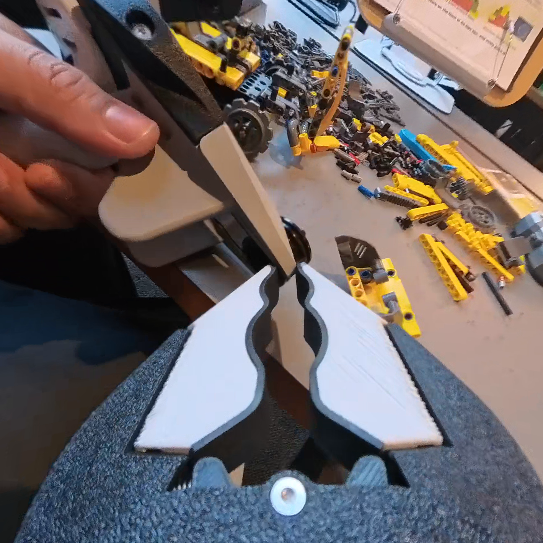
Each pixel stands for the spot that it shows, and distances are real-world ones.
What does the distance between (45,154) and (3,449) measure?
0.170 meters

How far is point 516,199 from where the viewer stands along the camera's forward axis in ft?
1.502

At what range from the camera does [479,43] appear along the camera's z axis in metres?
0.514

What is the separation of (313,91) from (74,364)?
1.229ft

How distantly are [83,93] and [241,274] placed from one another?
0.104 metres

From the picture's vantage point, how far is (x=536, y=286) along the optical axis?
31.3 cm

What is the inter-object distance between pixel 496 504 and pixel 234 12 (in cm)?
24.4

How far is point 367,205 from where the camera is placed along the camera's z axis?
0.939 ft

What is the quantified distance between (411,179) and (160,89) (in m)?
0.290

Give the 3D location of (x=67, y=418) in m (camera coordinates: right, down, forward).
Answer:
(-0.132, 0.098, 0.203)

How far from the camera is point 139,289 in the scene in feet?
3.011

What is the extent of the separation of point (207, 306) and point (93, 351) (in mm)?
129

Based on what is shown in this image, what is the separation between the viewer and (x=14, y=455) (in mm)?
180

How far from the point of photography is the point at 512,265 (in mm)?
299

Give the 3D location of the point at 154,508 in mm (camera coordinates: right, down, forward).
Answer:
(-19, 39, 48)

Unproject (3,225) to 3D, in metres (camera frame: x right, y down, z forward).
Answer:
(-0.107, -0.017, 0.134)

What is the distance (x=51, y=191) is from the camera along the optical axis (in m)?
0.131

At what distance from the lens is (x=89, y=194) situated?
5.58 inches
